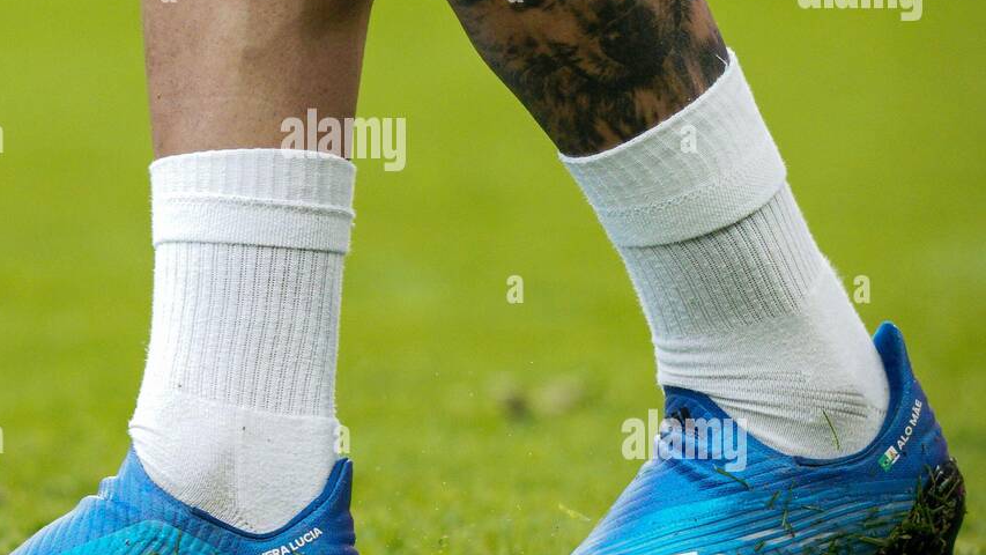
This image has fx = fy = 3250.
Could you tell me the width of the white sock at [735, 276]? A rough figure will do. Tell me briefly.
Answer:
Best guess: 0.1 m.
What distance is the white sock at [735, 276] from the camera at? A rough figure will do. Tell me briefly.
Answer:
1.6 m, roughly.
